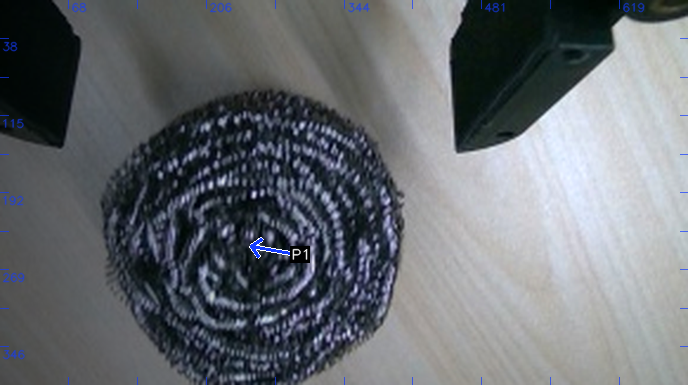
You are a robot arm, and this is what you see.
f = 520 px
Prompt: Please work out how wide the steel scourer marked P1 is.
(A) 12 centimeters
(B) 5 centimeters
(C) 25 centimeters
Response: B

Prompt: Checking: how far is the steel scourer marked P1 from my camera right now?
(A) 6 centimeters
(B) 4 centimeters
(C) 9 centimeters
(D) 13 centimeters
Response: C

